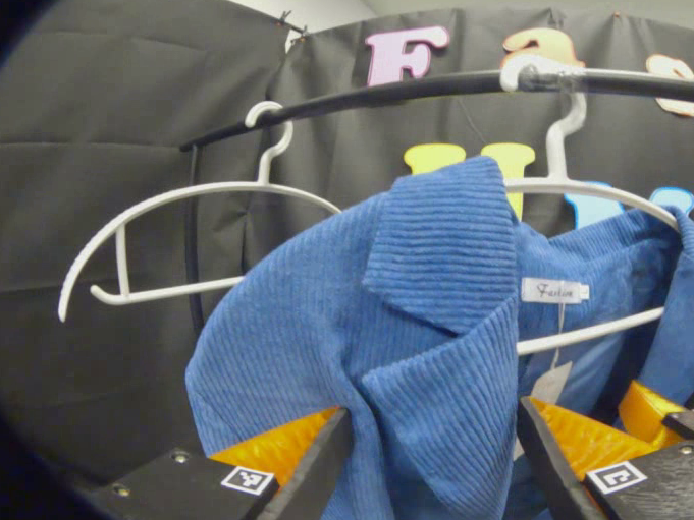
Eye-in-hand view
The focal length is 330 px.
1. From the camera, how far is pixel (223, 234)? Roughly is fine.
103 cm or so.
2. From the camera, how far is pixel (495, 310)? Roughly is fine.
12 cm or so.
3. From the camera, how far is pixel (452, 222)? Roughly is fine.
12 cm or so.
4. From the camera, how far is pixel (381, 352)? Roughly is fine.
13 cm or so.
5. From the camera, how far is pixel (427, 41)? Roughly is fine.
81 cm or so.
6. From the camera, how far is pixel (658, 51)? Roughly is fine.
42 cm or so.
